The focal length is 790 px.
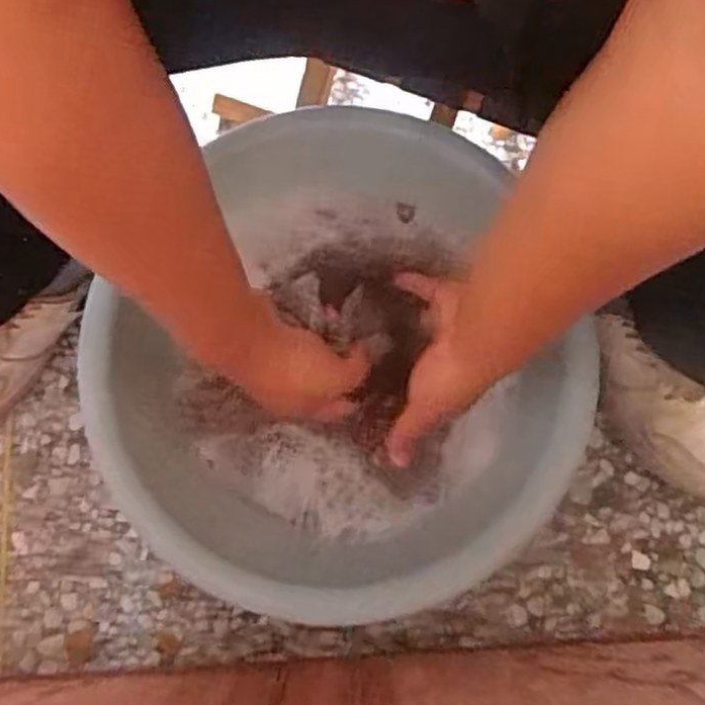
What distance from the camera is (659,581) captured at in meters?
0.658

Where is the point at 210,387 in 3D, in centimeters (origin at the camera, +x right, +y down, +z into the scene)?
(-11.2, 2.6, 63.1)

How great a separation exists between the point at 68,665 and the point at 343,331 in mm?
355

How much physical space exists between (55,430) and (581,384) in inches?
16.85

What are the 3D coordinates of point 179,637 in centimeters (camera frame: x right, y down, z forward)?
(-13.7, 22.1, 65.8)

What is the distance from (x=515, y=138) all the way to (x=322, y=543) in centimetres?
39.0

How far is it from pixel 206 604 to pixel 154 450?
13.2 centimetres

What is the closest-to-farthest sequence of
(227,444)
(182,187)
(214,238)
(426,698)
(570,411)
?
(182,187) < (214,238) < (426,698) < (570,411) < (227,444)

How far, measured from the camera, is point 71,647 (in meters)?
0.655

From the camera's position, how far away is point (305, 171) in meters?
0.624

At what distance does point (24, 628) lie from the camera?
657mm

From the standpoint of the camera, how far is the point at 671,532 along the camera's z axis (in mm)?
663

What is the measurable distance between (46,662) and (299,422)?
275mm

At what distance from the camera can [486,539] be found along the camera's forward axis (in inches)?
21.24

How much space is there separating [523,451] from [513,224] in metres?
0.210

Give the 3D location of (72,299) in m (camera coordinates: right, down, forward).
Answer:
(-0.217, -0.042, 0.609)

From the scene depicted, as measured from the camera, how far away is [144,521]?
551mm

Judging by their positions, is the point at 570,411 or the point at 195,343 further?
the point at 570,411

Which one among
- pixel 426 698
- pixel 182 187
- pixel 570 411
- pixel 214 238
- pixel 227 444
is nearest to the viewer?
pixel 182 187

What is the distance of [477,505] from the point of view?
22.35 inches

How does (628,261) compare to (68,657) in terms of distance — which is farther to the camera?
(68,657)

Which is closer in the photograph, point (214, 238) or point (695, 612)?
point (214, 238)

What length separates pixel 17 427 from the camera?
0.678 metres
